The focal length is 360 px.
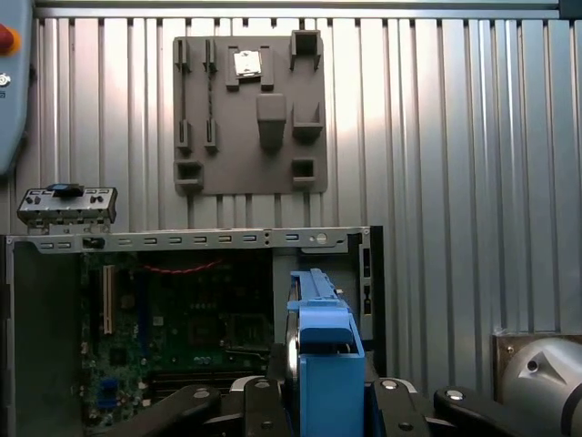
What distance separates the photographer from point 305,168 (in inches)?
18.38

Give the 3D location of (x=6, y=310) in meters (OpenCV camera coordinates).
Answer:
(-0.250, 0.077, 0.313)

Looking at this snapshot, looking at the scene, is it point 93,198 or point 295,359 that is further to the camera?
point 93,198

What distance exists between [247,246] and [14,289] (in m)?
0.212

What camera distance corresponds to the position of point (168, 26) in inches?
19.61

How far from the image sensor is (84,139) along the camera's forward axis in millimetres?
489

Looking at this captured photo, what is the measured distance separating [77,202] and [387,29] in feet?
1.522

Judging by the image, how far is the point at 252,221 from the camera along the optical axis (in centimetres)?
49.5

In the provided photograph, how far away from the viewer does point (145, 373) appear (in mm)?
464

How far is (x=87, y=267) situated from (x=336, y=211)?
33.8cm

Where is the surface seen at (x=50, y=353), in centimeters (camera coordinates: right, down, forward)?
(-26.0, 14.1, 38.4)

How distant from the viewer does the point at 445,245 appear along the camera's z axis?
1.665 ft

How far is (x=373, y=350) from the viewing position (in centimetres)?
32.8

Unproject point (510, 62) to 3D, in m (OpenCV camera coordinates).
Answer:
(0.321, -0.235, 0.520)

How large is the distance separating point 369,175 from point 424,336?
9.40 inches

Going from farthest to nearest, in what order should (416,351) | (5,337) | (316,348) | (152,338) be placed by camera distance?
1. (416,351)
2. (152,338)
3. (5,337)
4. (316,348)

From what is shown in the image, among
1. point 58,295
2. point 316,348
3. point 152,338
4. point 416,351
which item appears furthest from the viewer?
point 416,351

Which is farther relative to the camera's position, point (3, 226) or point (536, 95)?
point (536, 95)

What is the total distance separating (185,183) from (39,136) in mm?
226

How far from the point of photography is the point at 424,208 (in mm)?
508

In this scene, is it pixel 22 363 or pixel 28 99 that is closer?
pixel 22 363

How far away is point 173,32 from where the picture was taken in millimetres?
498

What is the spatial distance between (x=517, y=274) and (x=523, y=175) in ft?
0.470
